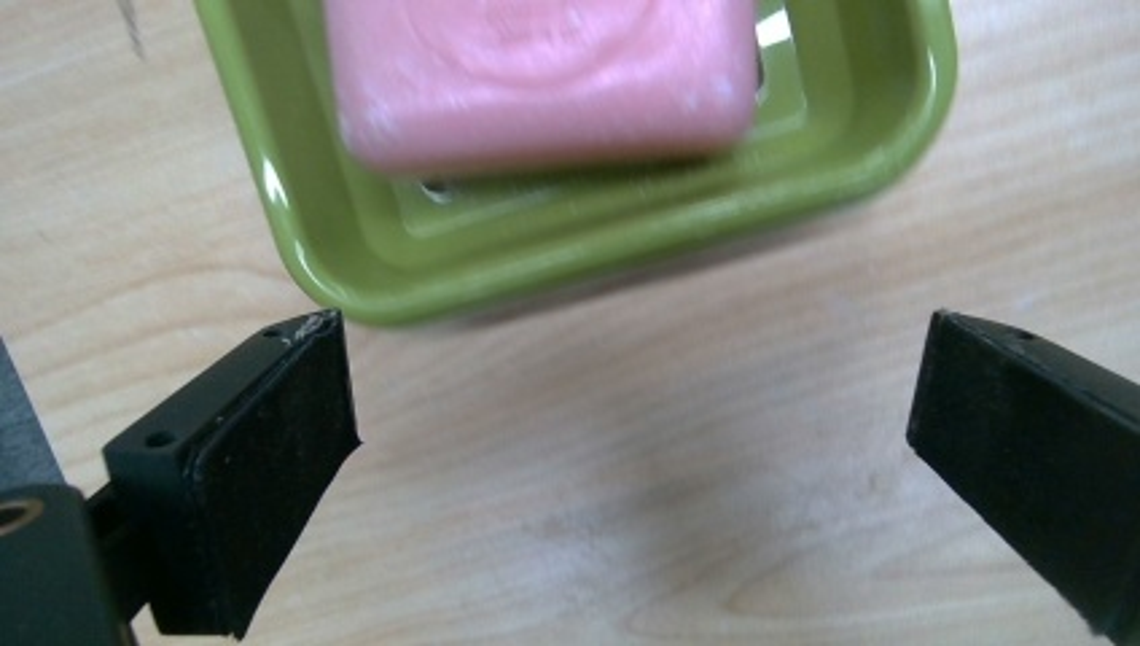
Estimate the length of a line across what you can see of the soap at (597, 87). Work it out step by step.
Actual size ~ 7.4 cm
Opposite edges: (334, 87), (756, 87)
Apparent size = 756 - 334 = 422 px
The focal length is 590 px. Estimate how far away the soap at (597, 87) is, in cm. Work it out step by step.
Depth = focal length * actual size / apparent size = 590 * 7.4 / 422 = 10.3 cm
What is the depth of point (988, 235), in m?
0.14
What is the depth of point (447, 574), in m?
0.16
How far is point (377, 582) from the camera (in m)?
0.17
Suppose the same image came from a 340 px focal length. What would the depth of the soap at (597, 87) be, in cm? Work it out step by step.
Depth = focal length * actual size / apparent size = 340 * 7.4 / 422 = 6.0 cm
